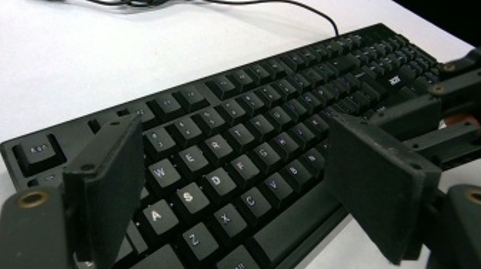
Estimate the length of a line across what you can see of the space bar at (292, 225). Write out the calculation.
True span ≈ 1.6 cm
Edge pixels: (282, 213), (303, 238)
Span in the image = √((303 - 282)² + (238 - 213)²) = 33 px
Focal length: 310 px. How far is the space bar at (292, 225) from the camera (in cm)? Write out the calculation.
Distance from the camera = focal length × true span / span in the image = 310 × 1.6 / 33 = 15.0 cm
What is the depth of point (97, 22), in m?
0.274
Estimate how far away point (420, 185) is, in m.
0.066
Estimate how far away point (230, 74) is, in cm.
23.5
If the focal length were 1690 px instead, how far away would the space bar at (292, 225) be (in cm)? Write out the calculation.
Distance from the camera = focal length × true span / span in the image = 1690 × 1.6 / 33 = 81.9 cm
